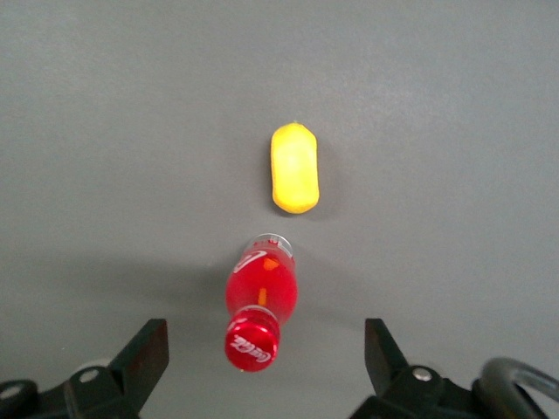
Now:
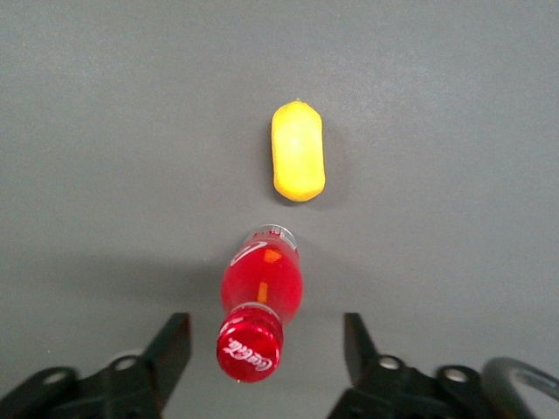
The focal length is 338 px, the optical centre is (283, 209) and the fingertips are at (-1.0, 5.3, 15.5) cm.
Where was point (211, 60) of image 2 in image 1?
[216, 83]
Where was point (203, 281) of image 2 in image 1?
[207, 285]
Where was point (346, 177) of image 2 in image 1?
[338, 191]
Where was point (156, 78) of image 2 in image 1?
[165, 98]
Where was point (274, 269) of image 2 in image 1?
[272, 276]
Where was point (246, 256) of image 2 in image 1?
[248, 264]
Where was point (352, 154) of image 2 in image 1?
[344, 169]
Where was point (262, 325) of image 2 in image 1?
[262, 324]
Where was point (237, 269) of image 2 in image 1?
[240, 276]
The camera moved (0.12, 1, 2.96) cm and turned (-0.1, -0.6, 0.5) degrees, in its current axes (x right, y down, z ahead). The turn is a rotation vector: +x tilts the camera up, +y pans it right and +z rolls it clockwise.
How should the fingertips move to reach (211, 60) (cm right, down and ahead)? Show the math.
Match in image 1: (216, 83)
Lens distortion: small
Without the rotation = (216, 83) rotated by (0.1, 0.6, -0.5) degrees = (219, 83)
Parallax in y = 83 - 60 = 23 px
Pixels from centre = 83 - 209 = -126 px
Depth = (focal length × move down - pixels from centre × move ahead) / parallax = (338 × 1 - (-126) × 2.96) / 23 = (338 - (-372.96)) / 23 = 710.96 / 23 = 30.9 cm
Right of the camera ≈ -6.6 cm
Down from the camera ≈ -13.8 cm
Offset = (right, down, depth) - fingertips = (-6.6, -13.8, 30.9) - (-1.0, 5.3, 15.5) = (-5.6, -19.1, 15.4) cm
If I closed now, would that point be between the fingertips? no
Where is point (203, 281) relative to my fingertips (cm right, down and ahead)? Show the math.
Match in image 1: (207, 285)
Lens distortion: small
Without the rotation = (207, 285) rotated by (0.1, 0.6, -0.5) degrees = (211, 285)
Parallax in x = 211 - 203 = 8 px, too small to triangulate
Depth ≈ 32.4 cm
Right of the camera = (x - centre x) × depth / focal length = (203 - 283) × 32.4 / 338 = -7.7 cm
Down from the camera = (y - centre y) × depth / focal length = (281 - 209) × 32.4 / 338 = 6.9 cm
Offset = (right, down, depth) - fingertips = (-7.7, 6.9, 32.4) - (-1.0, 5.3, 15.5) = (-6.7, 1.6, 16.9) cm
If I closed now, would that point be between the fingertips? no
